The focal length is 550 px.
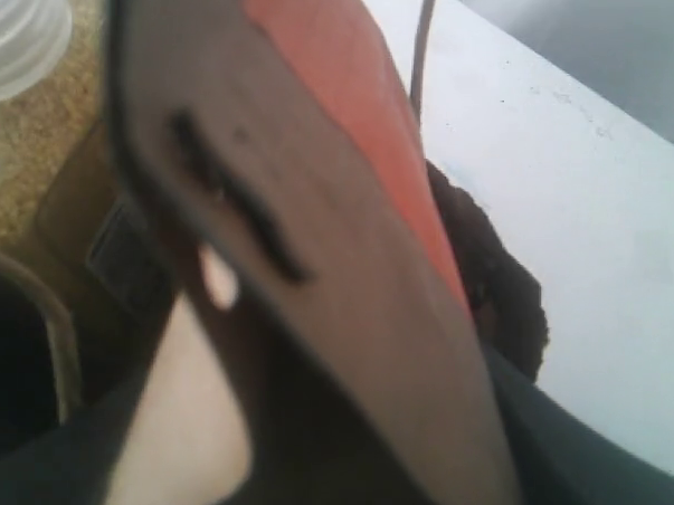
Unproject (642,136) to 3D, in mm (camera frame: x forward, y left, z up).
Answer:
(473, -262, 100)

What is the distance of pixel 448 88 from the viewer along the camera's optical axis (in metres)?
0.49

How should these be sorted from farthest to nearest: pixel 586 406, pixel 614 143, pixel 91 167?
pixel 614 143, pixel 586 406, pixel 91 167

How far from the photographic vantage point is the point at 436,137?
467mm

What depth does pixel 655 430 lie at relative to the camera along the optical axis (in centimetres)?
38.3

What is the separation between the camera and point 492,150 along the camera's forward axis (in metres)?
0.46

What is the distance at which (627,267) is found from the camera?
0.43 m

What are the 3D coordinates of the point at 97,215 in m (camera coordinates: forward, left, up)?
(0.136, 0.059, 0.009)

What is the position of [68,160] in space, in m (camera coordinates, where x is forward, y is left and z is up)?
(0.118, 0.057, 0.020)

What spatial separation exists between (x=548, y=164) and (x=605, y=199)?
52mm

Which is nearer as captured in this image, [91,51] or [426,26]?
[91,51]

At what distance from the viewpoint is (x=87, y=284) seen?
0.15 m

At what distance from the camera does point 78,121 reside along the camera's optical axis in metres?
0.12

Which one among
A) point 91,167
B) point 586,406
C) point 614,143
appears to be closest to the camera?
point 91,167

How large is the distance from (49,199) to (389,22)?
1.498 feet

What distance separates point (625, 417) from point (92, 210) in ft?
1.25

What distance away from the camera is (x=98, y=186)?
5.20 inches

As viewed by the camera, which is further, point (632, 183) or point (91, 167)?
point (632, 183)

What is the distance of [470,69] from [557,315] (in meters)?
0.23

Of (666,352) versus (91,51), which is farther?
(666,352)

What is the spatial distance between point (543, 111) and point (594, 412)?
25.2cm

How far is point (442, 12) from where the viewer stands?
52.2cm

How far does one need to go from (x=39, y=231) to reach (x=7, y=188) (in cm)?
1.1
